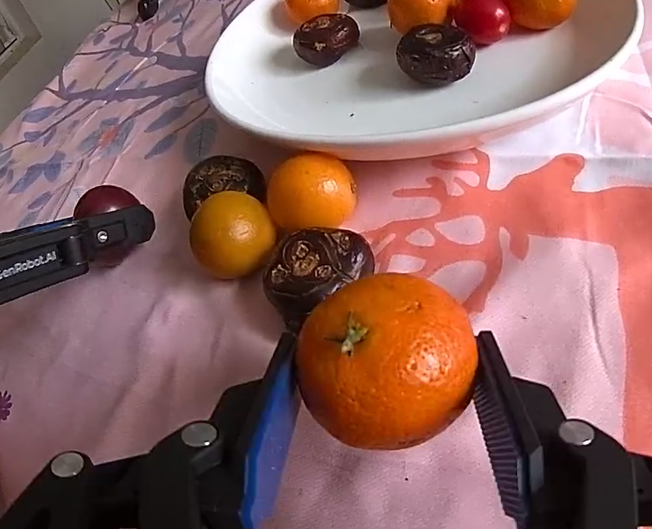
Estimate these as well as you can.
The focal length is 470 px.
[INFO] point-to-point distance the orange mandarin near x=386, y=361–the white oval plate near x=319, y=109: 17.8 centimetres.
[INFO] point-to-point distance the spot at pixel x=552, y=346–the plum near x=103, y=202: 21.4 centimetres.
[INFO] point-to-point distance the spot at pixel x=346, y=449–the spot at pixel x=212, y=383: 6.3 centimetres.
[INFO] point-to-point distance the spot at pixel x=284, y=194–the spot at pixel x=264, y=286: 3.8 centimetres.
